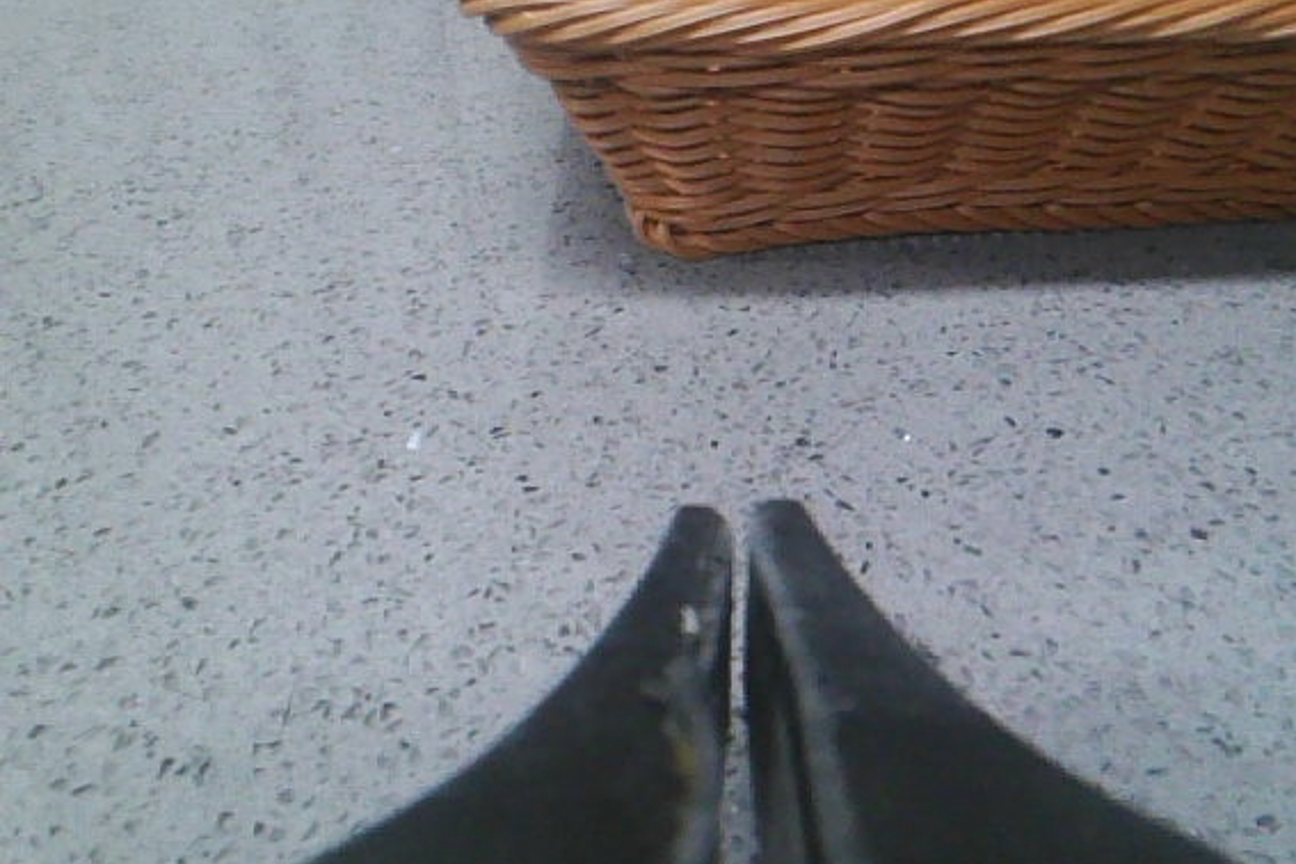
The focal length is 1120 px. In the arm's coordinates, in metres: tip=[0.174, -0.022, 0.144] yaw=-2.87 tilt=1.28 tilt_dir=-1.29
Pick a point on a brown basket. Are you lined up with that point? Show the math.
Brown basket: at (984, 113)
Spot straight below the gripper: (719, 840)
Gap right in the image ≈ 0.046 m
Gap up in the image ≈ 0.115 m
Image right, in the arm's axes = (cos(yaw), sin(yaw)) = (cos(-2.87), sin(-2.87)) = (-0.963, -0.268)
Image up, in the arm's axes = (-sin(yaw), cos(yaw)) = (0.268, -0.963)
Move = gap right × image right + gap up × image up = 0.046 × (-0.963, -0.268) + 0.115 × (0.268, -0.963) = (-0.013, -0.123) m
Target = tip + move = (0.174, -0.022) + (-0.013, -0.123) = (0.161, -0.145) m
Distance to move = √((-0.013)² + (-0.123)²) = 0.124 m
Lined up (within 0.02 m)? 0.124 ≥ 0.02, so no
